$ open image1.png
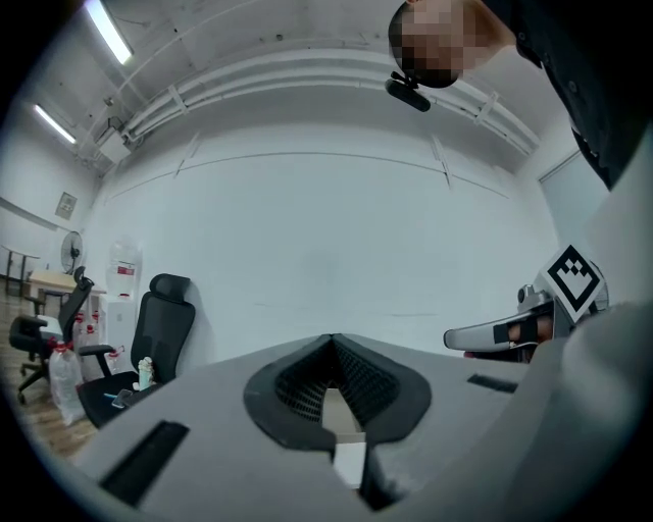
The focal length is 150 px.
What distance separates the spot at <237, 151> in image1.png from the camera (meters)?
1.085 m
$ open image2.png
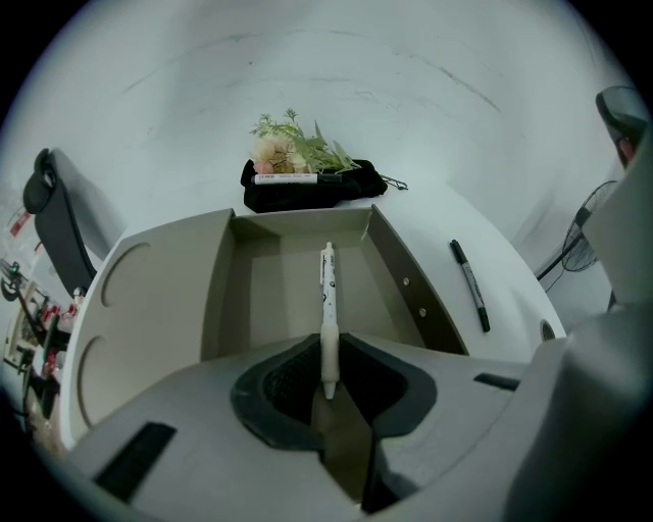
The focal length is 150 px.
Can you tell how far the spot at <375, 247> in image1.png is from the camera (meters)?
0.877 m
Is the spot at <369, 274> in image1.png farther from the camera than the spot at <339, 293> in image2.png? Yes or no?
yes
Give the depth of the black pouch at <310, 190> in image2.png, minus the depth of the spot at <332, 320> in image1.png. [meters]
-0.562 m
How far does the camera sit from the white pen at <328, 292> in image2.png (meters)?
0.134 m
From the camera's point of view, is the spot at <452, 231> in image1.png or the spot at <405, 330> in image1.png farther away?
the spot at <452, 231> in image1.png
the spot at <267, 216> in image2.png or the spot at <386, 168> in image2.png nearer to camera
the spot at <267, 216> in image2.png
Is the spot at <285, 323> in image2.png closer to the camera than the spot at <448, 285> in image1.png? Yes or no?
yes
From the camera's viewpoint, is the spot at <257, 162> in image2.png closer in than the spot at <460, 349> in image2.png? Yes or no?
no
